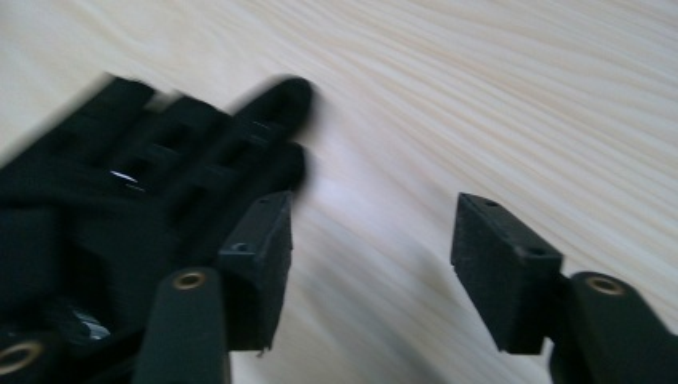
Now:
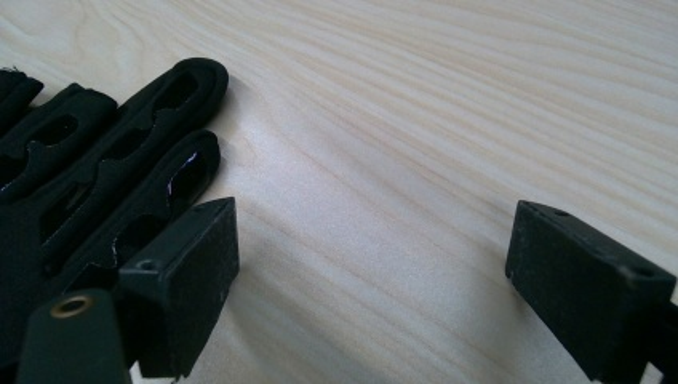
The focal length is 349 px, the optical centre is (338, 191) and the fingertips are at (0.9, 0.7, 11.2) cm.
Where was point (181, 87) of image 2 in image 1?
[276, 103]
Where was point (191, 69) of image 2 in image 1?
[287, 87]
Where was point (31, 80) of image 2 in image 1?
[147, 88]
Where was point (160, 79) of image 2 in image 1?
[260, 94]
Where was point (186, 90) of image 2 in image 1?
[279, 105]
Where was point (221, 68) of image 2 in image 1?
[313, 87]
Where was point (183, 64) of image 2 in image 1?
[279, 82]
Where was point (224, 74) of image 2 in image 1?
[315, 93]
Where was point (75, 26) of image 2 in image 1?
[174, 34]
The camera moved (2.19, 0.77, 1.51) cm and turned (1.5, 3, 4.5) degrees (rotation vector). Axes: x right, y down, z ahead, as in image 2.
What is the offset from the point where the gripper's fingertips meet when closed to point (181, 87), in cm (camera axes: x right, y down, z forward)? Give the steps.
Match in image 1: (276, 103)
Lens distortion: small
Corrected for the turn = (276, 103) rotated by (-1.5, -3, -4.5) degrees = (251, 118)
Disparity in x = 251 - 181 = 70 px
Pixels from centre = 251 - 338 = -87 px
Depth = (focal length * move right - pixels from centre * move ahead) / disparity = (349 * 2.19 - (-87) * 1.51) / 70 = (764.31 - (-131.37)) / 70 = 895.68 / 70 = 12.8 cm
Right of the camera = (x - centre x) * depth / focal length = (181 - 338) * 12.8 / 349 = -5.8 cm
Down from the camera = (y - centre y) * depth / focal length = (87 - 191) * 12.8 / 349 = -3.8 cm
Offset = (right, down, depth) - fingertips = (-5.8, -3.8, 12.8) - (0.9, 0.7, 11.2) = (-6.7, -4.5, 1.6) cm
Between the fingers? no
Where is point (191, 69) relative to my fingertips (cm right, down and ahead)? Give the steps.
Match in image 1: (287, 87)
Lens distortion: small
Corrected for the turn = (287, 87) rotated by (-1.5, -3, -4.5) degrees = (261, 101)
Disparity in x = 261 - 191 = 70 px
Pixels from centre = 261 - 338 = -77 px
Depth = (focal length * move right - pixels from centre * move ahead) / disparity = (349 * 2.19 - (-77) * 1.51) / 70 = (764.31 - (-116.27)) / 70 = 880.58 / 70 = 12.6 cm
Right of the camera = (x - centre x) * depth / focal length = (191 - 338) * 12.6 / 349 = -5.3 cm
Down from the camera = (y - centre y) * depth / focal length = (69 - 191) * 12.6 / 349 = -4.4 cm
Offset = (right, down, depth) - fingertips = (-5.3, -4.4, 12.6) - (0.9, 0.7, 11.2) = (-6.2, -5.1, 1.4) cm
Between the fingers? no
